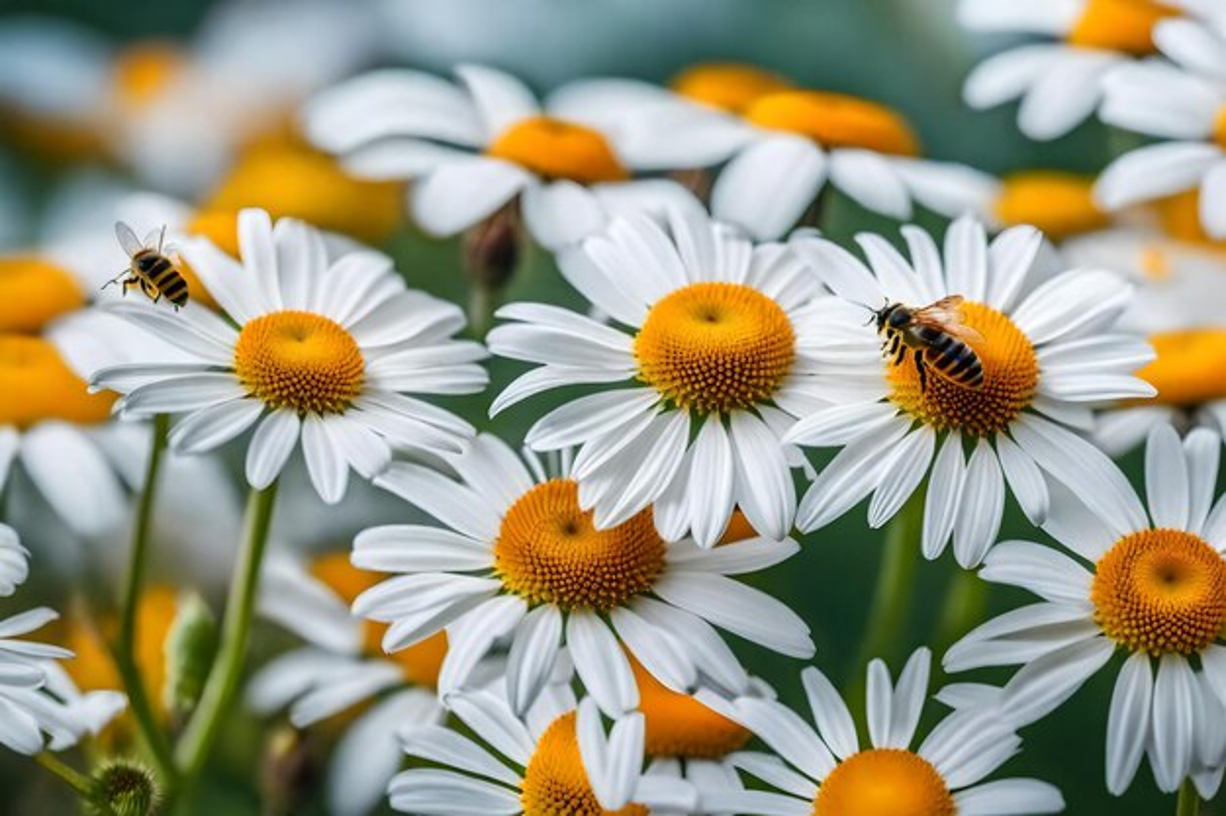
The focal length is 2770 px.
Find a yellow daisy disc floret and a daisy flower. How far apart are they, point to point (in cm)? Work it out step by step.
Yellow daisy disc floret: at (574, 552), depth ≈ 29.3 cm
Daisy flower: at (561, 584), depth ≈ 29.2 cm
Gap in the image plane ≈ 0.4 cm
Depth gap = 29.3 - 29.2 = 0.1 cm
Straight-line distance = √(gap in the image plane² + depth gap²) = √(0.4² + 0.1²) = 0.4 cm
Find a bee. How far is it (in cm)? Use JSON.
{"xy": [933, 341], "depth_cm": 29.6}
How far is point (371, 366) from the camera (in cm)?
31.8
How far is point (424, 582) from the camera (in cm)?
29.5
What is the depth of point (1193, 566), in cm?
29.0
